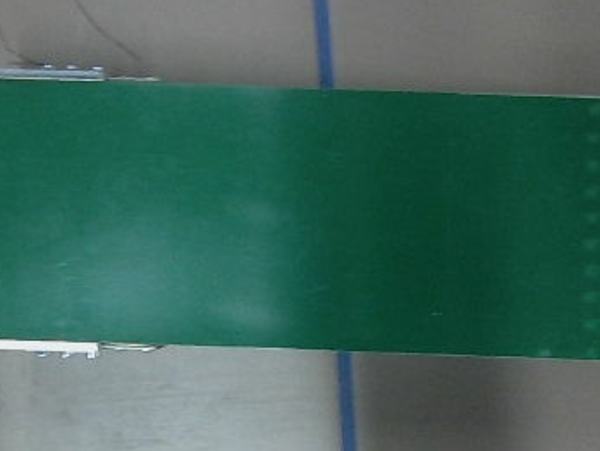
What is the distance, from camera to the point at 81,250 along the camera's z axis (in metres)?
0.456

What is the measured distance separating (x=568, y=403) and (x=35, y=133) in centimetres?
37.4

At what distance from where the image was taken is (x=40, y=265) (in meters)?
0.455

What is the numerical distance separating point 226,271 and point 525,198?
0.578 ft

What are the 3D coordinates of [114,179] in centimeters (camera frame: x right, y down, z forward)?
(-10.7, -2.6, 46.0)

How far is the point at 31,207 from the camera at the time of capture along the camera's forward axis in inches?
18.04

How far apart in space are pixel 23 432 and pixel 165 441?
96 millimetres

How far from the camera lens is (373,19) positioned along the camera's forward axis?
53.3 centimetres

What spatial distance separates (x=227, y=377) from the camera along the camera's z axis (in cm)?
52.0

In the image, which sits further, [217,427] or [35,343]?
[217,427]

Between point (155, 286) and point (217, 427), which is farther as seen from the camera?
point (217, 427)

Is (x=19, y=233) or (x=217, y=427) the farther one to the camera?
(x=217, y=427)

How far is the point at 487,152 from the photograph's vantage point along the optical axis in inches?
18.21

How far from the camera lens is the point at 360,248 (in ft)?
1.498

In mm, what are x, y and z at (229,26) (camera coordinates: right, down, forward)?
(-46, -130, 533)

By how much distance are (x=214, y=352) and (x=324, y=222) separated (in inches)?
5.01

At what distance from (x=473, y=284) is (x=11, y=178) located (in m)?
0.273

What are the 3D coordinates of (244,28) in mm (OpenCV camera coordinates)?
(-36, -129, 533)

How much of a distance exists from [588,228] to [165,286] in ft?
0.800

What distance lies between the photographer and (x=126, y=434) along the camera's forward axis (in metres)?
0.518

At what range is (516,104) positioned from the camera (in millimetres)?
465
